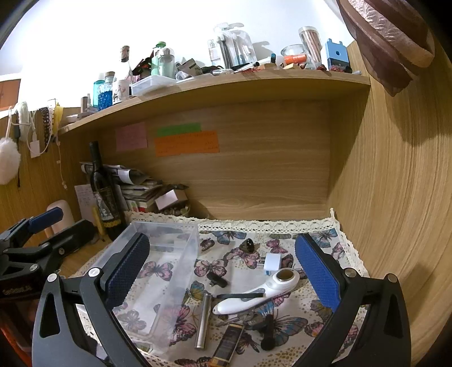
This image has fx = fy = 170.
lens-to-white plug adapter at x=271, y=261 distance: 28.9 cm.
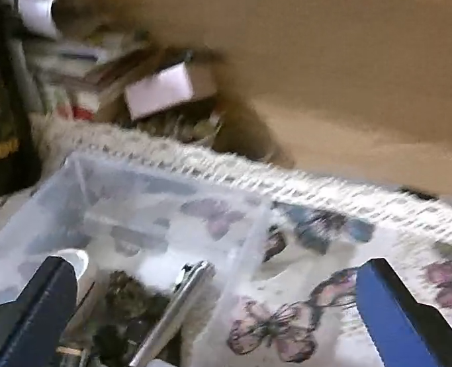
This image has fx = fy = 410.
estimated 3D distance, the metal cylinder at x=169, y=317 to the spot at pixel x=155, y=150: 17.1 cm.
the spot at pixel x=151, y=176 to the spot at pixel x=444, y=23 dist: 29.5 cm.
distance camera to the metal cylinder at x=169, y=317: 26.7 cm.
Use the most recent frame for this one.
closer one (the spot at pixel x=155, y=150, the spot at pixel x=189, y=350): The spot at pixel x=189, y=350.
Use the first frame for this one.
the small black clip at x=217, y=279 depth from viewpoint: 28.9 cm.
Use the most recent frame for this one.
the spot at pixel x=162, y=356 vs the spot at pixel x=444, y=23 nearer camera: The spot at pixel x=162, y=356.
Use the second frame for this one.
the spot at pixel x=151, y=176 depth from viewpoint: 30.4 cm.
